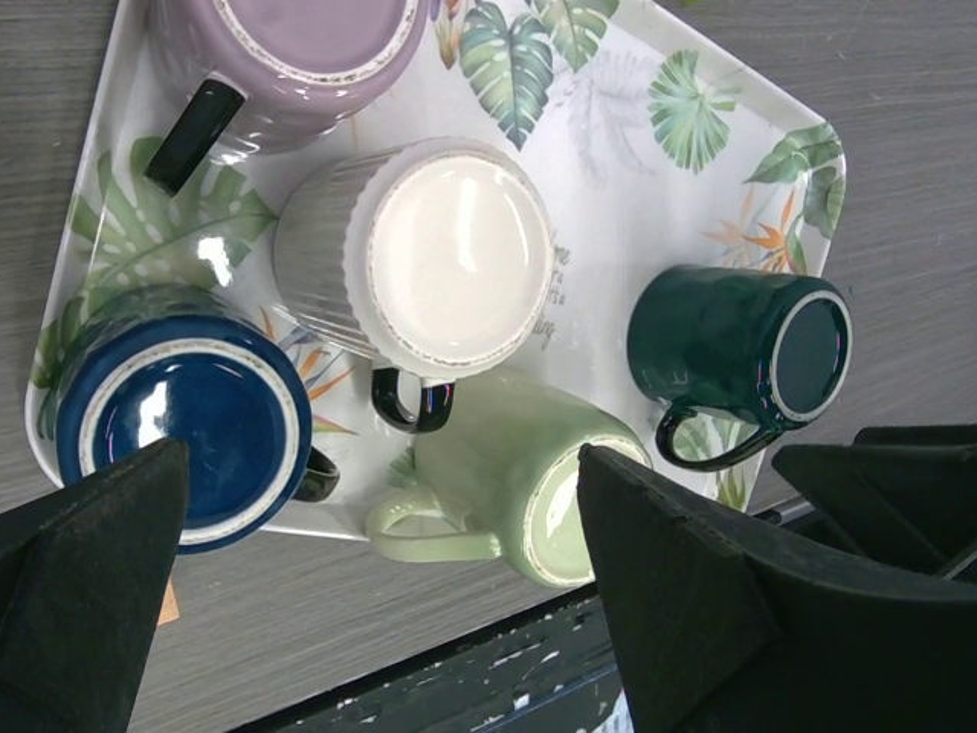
Q: If a level laser beam moves upward across the image from its bottom, which of the white mug at pixel <412, 235> or the purple mug at pixel <290, 61> does it cross first?
A) the purple mug
B) the white mug
A: B
Q: If you faced the camera, which of your ears, right or left, would be farther from the tray at pixel <686, 167>?
A) left
B) right
A: B
